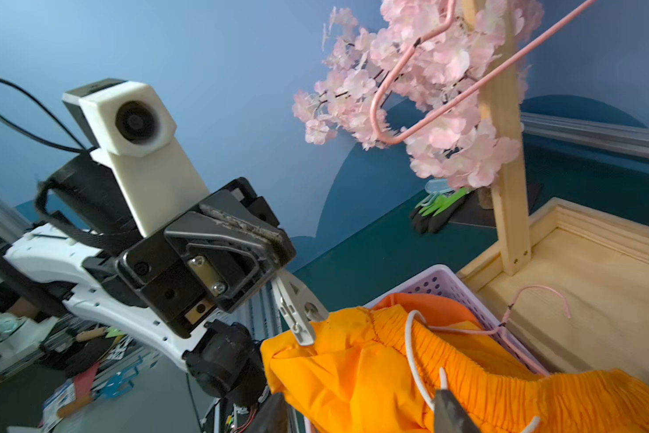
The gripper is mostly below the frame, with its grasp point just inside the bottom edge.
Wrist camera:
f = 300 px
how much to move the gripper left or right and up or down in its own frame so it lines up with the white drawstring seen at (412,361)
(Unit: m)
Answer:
0.051 m right and 0.125 m down
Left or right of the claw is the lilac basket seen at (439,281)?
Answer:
Right
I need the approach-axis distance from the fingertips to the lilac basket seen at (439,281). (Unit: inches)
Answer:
12.9 in
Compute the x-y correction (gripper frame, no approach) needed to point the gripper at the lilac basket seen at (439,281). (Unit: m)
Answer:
0.129 m right and 0.169 m down
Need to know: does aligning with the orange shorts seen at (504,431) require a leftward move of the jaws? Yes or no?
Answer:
No
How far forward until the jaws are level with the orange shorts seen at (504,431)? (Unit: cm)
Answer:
8.6 cm
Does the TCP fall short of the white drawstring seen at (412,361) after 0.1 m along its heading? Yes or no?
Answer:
Yes
